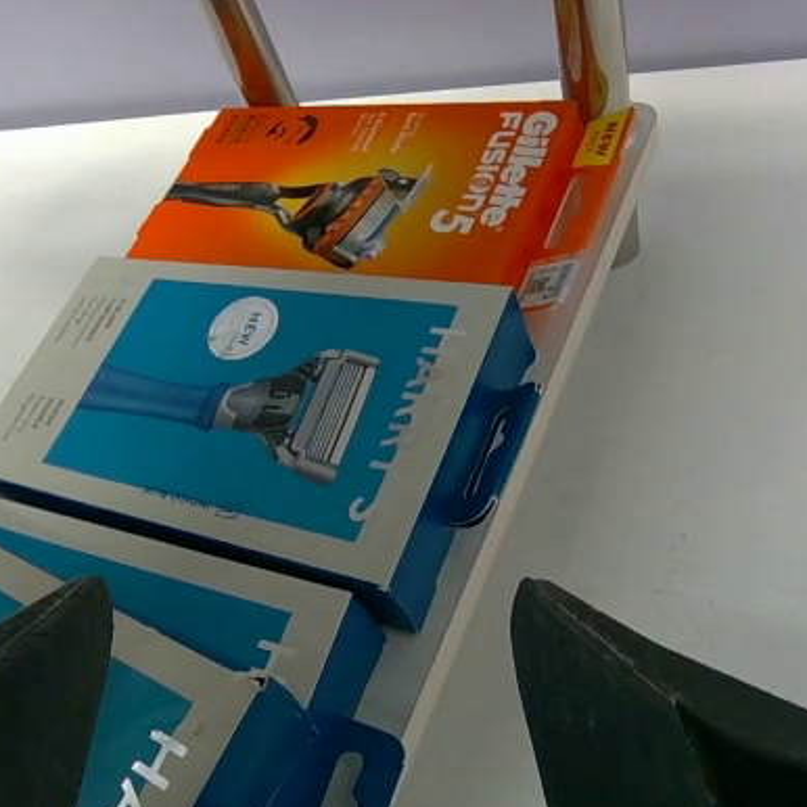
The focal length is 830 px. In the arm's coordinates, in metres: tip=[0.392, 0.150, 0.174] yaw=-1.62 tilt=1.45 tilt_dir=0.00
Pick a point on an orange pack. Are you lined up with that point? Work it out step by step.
Orange pack: at (433, 191)
Going straight down, the gripper lands at: (487, 788)
Gap right in the picture ≈ 0.019 m, ignoring height (the point only appears left of the landing spot because of the viewpoint)
Gap up in the picture ≈ 0.200 m
Picture right, in the arm's axes = (cos(yaw), sin(yaw)) = (cos(-1.62), sin(-1.62)) = (-0.049, -0.999)
Picture up, in the arm's axes = (-sin(yaw), cos(yaw)) = (0.999, -0.049)
Move = gap right × picture right + gap up × picture up = 0.019 × (-0.049, -0.999) + 0.200 × (0.999, -0.049) = (0.199, -0.029) m
Target = tip + move = (0.392, 0.150) + (0.199, -0.029) = (0.591, 0.121) m
Distance to move = √(0.199² + (-0.029)²) = 0.201 m
Lined up (within 0.02 m)? 0.201 ≥ 0.02, so no
